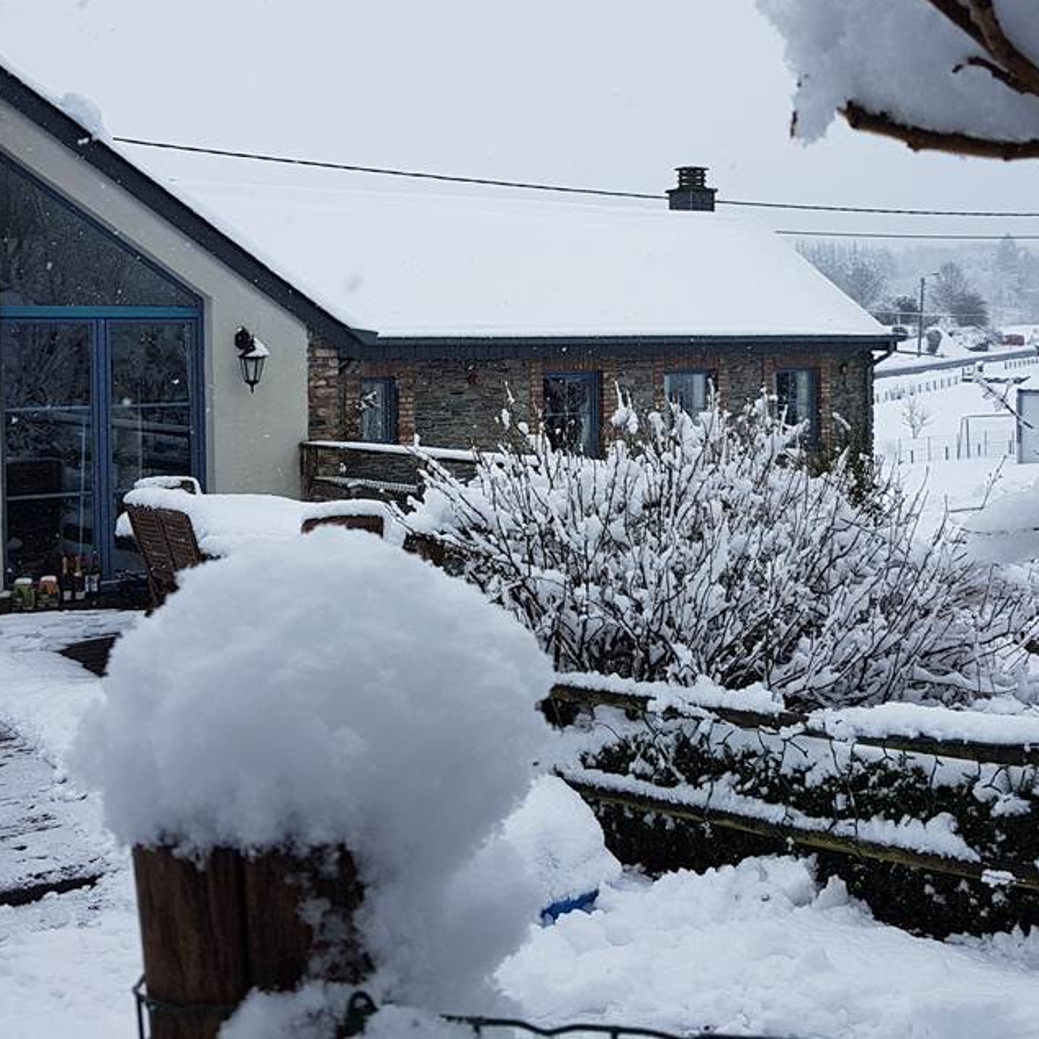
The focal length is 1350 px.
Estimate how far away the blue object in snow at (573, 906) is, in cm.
459.0
